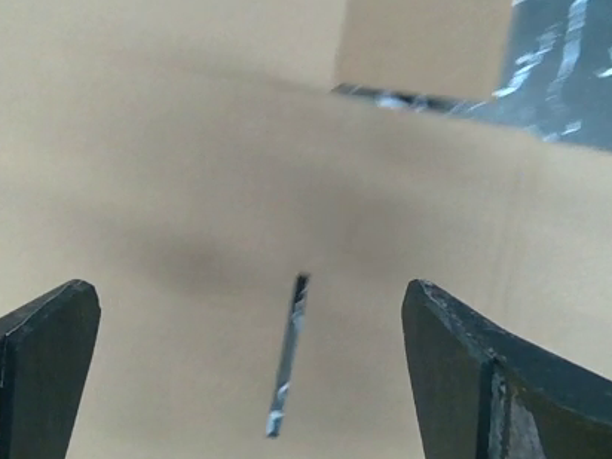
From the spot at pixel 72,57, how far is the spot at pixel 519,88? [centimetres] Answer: 14.8 cm
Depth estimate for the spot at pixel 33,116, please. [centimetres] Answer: 21.8 cm
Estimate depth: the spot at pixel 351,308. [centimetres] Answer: 22.0 cm
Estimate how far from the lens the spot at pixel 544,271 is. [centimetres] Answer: 21.4 cm
